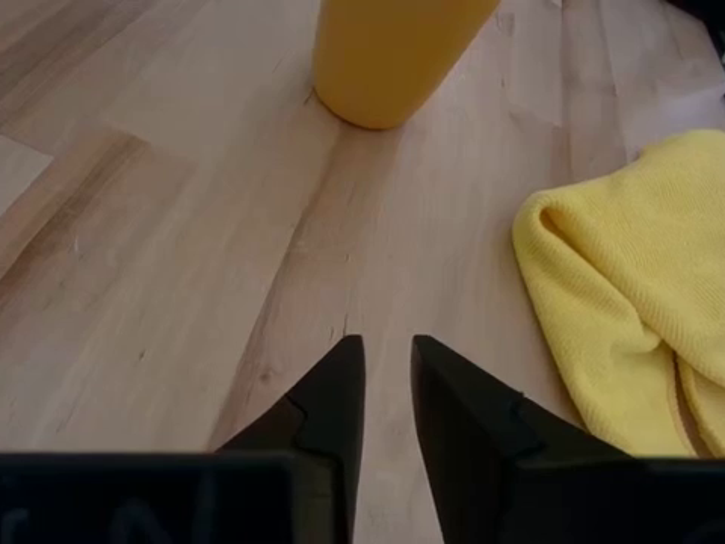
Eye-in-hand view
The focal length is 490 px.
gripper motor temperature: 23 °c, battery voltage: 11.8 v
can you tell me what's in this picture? a dark gripper points at a pale wooden surface with a yellow cup-like object at the top and a folded yellow cloth on the right.
Pixel (707, 454) or pixel (136, 245), which one's closer? pixel (136, 245)
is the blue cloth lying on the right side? the cloth there is yellow, not blue
I'd like to know which is nearer the camera: pixel (129, 157) or pixel (482, 259). pixel (129, 157)
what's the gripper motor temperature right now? the gripper motor is at 23 °c.
In the actual world, the yellow-orange cup at pixel (388, 55) is how far from pixel (228, 180), in centimeters? 8.9
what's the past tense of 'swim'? swam
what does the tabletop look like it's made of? wood
